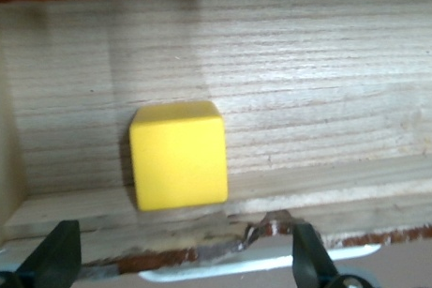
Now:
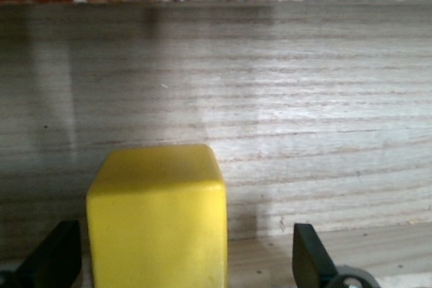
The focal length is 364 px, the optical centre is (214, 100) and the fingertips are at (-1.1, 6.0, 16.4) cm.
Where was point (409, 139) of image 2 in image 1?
[364, 93]
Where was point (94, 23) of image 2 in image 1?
[125, 14]
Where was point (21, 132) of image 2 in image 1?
[74, 95]
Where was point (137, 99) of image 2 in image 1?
[157, 68]
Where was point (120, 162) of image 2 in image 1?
[149, 111]
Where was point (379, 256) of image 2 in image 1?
[342, 178]
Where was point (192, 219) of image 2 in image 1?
[201, 143]
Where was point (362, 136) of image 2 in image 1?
[327, 92]
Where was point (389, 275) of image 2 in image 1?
[346, 188]
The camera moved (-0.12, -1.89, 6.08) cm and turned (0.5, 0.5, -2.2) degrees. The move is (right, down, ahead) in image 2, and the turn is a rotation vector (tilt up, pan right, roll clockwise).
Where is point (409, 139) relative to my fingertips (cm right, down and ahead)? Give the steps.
In image 1: (364, 93)
Lens distortion: small
With the camera's turn undone = (364, 93) rotated by (-0.5, -0.5, 2.2) degrees = (360, 102)
Shift in x = 360 - 409 = -49 px
Pixels from centre = 360 - 214 = 146 px
Depth = (focal length * move right - pixels from centre * move ahead) / shift = (364 * (-0.12) - 146 * 6.08) / (-49) = (-43.68 - 887.68) / (-49) = -931.36 / (-49) = 19.0 cm
Right of the camera = (x - centre x) * depth / focal length = (409 - 214) * 19.0 / 364 = 10.2 cm
Down from the camera = (y - centre y) * depth / focal length = (139 - 100) * 19.0 / 364 = 2.0 cm
Offset = (right, down, depth) - fingertips = (10.2, 2.0, 19.0) - (-1.1, 6.0, 16.4) = (11.3, -4.0, 2.6) cm
If I closed now, would that point be between the fingertips? no
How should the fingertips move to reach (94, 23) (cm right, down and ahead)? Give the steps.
In image 1: (125, 14)
Lens distortion: small
With the camera's turn undone = (125, 14) rotated by (-0.5, -0.5, 2.2) degrees = (125, 14)
Shift in x = 125 - 94 = 31 px
Pixels from centre = 125 - 214 = -89 px
Depth = (focal length * move right - pixels from centre * move ahead) / shift = (364 * (-0.12) - (-89) * 6.08) / 31 = (-43.68 - (-541.12)) / 31 = 497.44 / 31 = 16.0 cm
Right of the camera = (x - centre x) * depth / focal length = (94 - 214) * 16.0 / 364 = -5.3 cm
Down from the camera = (y - centre y) * depth / focal length = (23 - 100) * 16.0 / 364 = -3.4 cm
Offset = (right, down, depth) - fingertips = (-5.3, -3.4, 16.0) - (-1.1, 6.0, 16.4) = (-4.2, -9.4, -0.4) cm
If I closed now, would that point be between the fingertips? no
